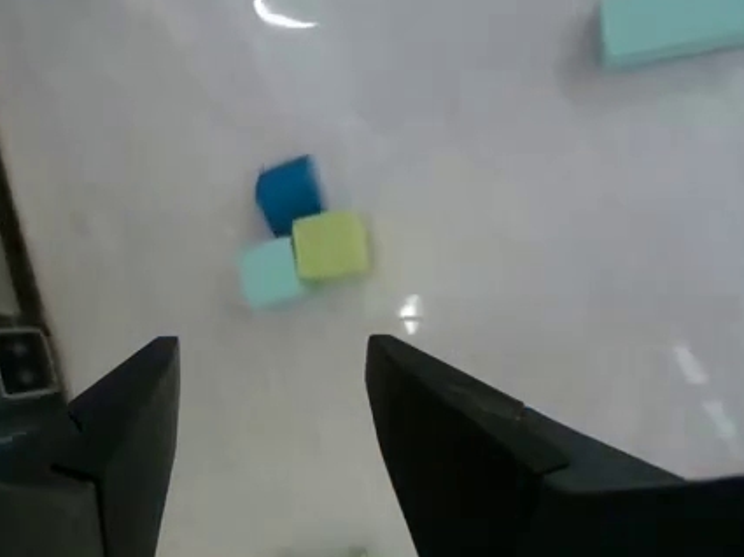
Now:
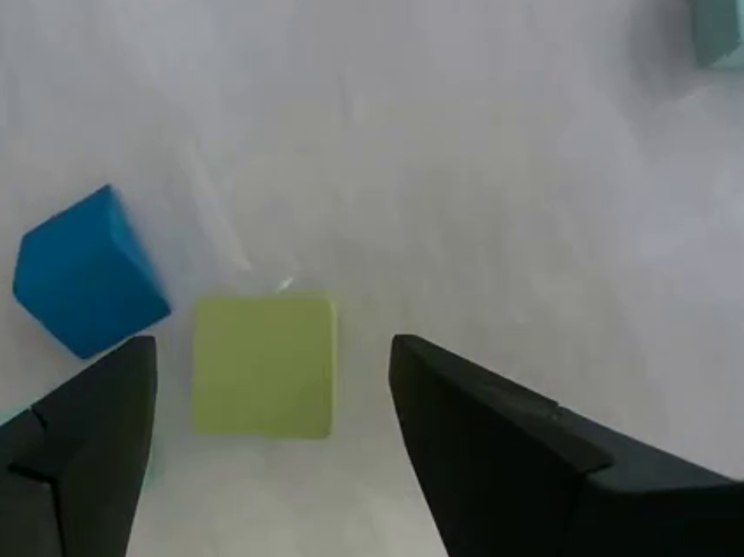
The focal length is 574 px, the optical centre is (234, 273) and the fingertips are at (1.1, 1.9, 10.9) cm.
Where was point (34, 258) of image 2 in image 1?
[265, 187]
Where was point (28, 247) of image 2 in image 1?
[261, 183]
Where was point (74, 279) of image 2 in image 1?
[286, 195]
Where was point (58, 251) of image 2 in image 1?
[278, 183]
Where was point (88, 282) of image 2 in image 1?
[293, 197]
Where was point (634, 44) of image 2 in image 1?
[565, 58]
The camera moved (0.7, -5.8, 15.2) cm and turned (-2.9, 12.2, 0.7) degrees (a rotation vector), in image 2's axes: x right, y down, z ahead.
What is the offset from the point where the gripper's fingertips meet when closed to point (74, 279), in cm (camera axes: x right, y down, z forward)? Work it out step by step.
Same point in image 1: (286, 195)
Lens distortion: small
With the camera's turn undone = (286, 195) rotated by (2.9, -12.2, -0.7) degrees = (162, 165)
Parallax in y = 165 - 279 = -114 px
Pixels from centre = 165 - 273 = -108 px
Depth = (focal length * move down - pixels from centre * move ahead) / parallax = (574 * (-5.8) - (-108) * 15.2) / (-114) = (-3329.2 - (-1641.6)) / (-114) = -1687.6 / (-114) = 14.8 cm
Right of the camera = (x - centre x) * depth / focal length = (74 - 234) * 14.8 / 574 = -4.1 cm
Down from the camera = (y - centre y) * depth / focal length = (279 - 273) * 14.8 / 574 = 0.2 cm
From the fingertips = (right, down, depth) - fingertips = (-4.1, 0.2, 14.8) - (1.1, 1.9, 10.9) = (-5.2, -1.7, 3.9) cm
Between the fingers? no
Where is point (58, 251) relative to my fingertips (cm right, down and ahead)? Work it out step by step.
Same point in image 1: (278, 183)
Lens distortion: small
With the camera's turn undone = (278, 183) rotated by (2.9, -12.2, -0.7) degrees = (154, 152)
Parallax in y = 152 - 251 = -99 px
Pixels from centre = 152 - 273 = -121 px
Depth = (focal length * move down - pixels from centre * move ahead) / parallax = (574 * (-5.8) - (-121) * 15.2) / (-99) = (-3329.2 - (-1839.2)) / (-99) = -1490 / (-99) = 15.1 cm
Right of the camera = (x - centre x) * depth / focal length = (58 - 234) * 15.1 / 574 = -4.6 cm
Down from the camera = (y - centre y) * depth / focal length = (251 - 273) * 15.1 / 574 = -0.6 cm
From the fingertips = (right, down, depth) - fingertips = (-4.6, -0.6, 15.1) - (1.1, 1.9, 10.9) = (-5.7, -2.5, 4.2) cm
Between the fingers? no
